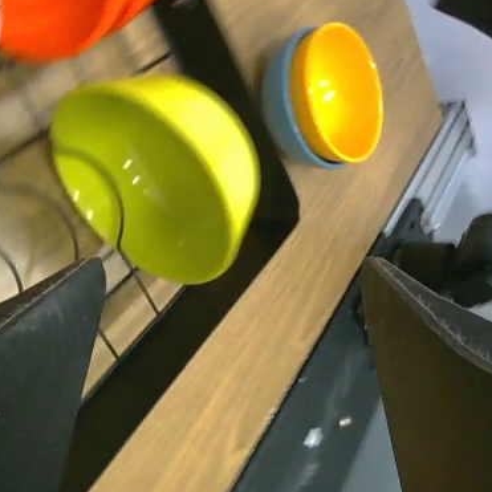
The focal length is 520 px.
Input: The orange bowl @ [336, 93] left or right of gripper?
Output: right
Input: Relative to the gripper, is the blue bowl @ [277, 106] on the right or the left in this photo?
Output: right
